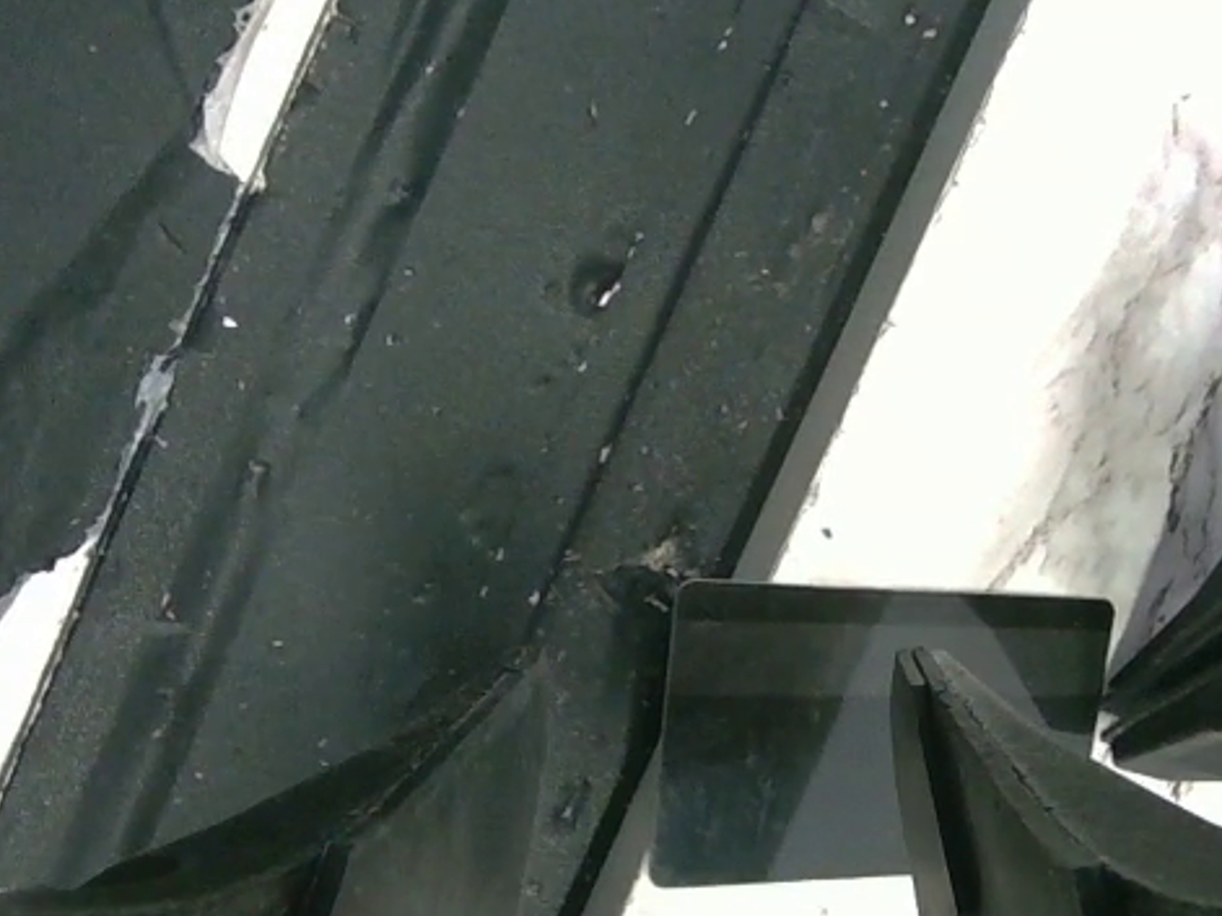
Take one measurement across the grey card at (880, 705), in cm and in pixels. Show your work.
Actual size ≈ 5.3 cm
Edges: (873, 875), (886, 589)
Size in pixels = sqrt((886 - 873)^2 + (875 - 589)^2) = 286 px
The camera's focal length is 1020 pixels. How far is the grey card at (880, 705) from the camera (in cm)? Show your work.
Distance from the camera = focal length * actual size / size in pixels = 1020 * 5.3 / 286 = 18.9 cm
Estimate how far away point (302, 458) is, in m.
0.145
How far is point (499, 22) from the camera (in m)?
0.143
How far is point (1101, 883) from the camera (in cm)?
6.6
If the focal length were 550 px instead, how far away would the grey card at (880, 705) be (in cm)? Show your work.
Distance from the camera = focal length * actual size / size in pixels = 550 * 5.3 / 286 = 10.2 cm
